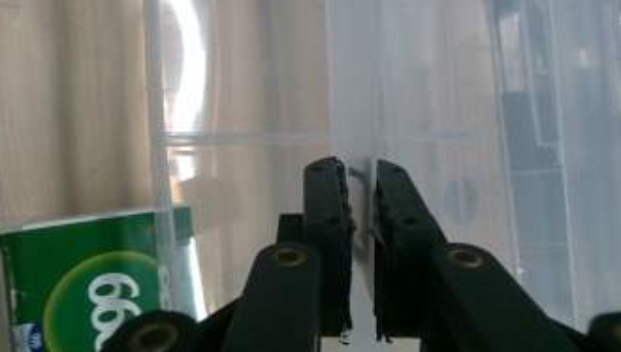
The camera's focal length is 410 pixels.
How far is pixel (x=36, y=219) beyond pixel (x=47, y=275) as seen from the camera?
6.4cm
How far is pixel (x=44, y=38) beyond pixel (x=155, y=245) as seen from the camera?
4.8cm
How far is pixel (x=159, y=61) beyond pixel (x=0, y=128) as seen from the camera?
3.8cm
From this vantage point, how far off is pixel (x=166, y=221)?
19.2cm
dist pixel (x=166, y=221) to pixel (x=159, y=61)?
12.2cm
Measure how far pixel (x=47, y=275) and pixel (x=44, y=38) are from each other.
14.7cm
